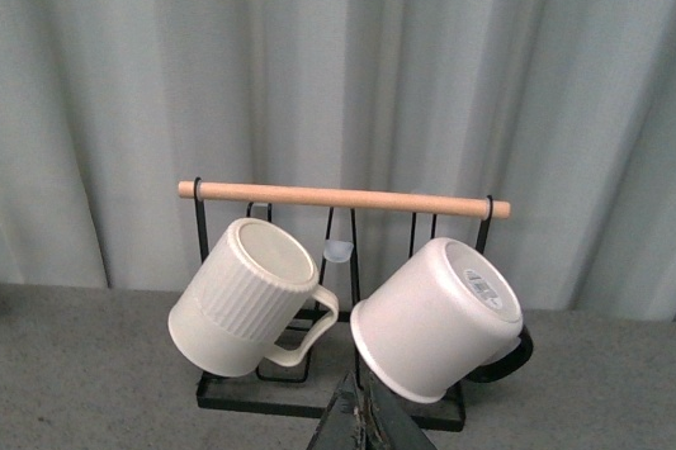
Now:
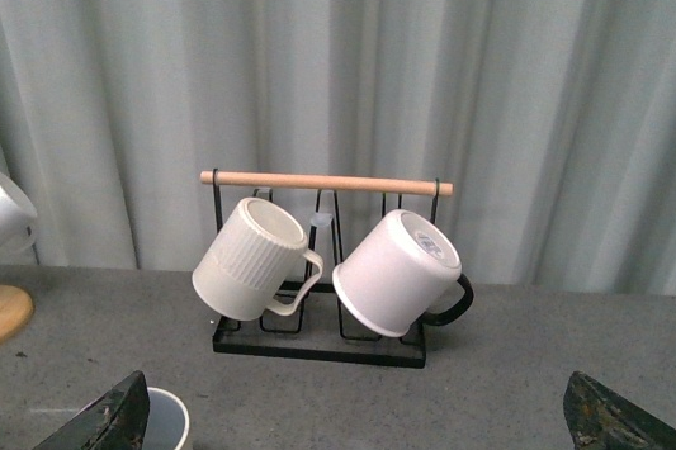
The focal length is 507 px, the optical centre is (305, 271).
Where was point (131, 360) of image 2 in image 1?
[93, 420]
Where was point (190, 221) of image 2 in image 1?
[170, 232]
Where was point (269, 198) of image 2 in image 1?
[268, 215]
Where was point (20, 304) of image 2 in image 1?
out of view
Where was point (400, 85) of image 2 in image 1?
[433, 67]
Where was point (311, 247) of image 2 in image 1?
[321, 281]
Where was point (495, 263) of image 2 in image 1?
[538, 283]
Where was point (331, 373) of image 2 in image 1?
hidden
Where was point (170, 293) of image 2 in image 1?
[146, 321]
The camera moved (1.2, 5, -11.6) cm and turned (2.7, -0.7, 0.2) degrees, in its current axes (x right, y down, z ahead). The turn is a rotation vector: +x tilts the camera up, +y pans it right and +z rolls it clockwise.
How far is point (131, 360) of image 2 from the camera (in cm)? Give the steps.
Match in image 1: (93, 420)
Lens distortion: small
Corrected for the turn = (93, 420) rotated by (-2.7, 0.7, -0.2) degrees = (98, 446)
Disparity in y = 446 - 360 = 86 px
Pixels from centre = 446 - 271 = 175 px
Depth = (focal length * move down - pixels from centre * move ahead) / disparity = (507 * 5 - 175 * (-11.6)) / 86 = (2535 - (-2030)) / 86 = 4565 / 86 = 53.1 cm
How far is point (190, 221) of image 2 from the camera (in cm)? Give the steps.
Match in image 1: (170, 232)
Lens distortion: small
Corrected for the turn = (170, 232) rotated by (-2.7, 0.7, -0.2) degrees = (177, 257)
Disparity in y = 257 - 221 = 36 px
Pixels from centre = 257 - 271 = -14 px
Depth = (focal length * move down - pixels from centre * move ahead) / disparity = (507 * 5 - (-14) * (-11.6)) / 36 = (2535 - 162.4) / 36 = 2372.6 / 36 = 65.9 cm
